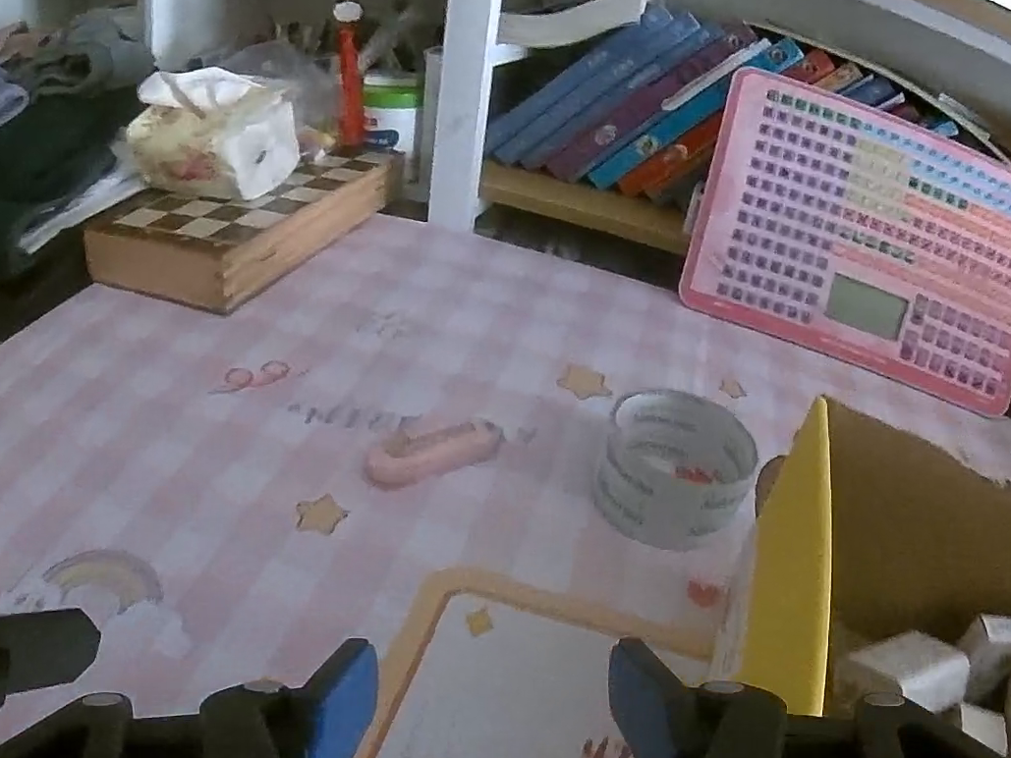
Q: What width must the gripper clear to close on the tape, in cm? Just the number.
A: 8.1
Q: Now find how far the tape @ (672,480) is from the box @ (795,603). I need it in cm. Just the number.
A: 13.7
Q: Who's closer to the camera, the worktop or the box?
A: box
